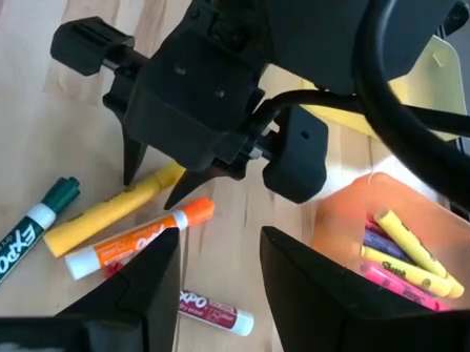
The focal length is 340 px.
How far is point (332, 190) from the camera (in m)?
0.360
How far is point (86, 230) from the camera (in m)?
0.234
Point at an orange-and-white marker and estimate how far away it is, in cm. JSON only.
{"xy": [87, 259], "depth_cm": 22.9}
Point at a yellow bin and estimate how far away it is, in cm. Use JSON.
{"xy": [429, 88], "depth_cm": 43.2}
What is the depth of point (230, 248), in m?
0.295
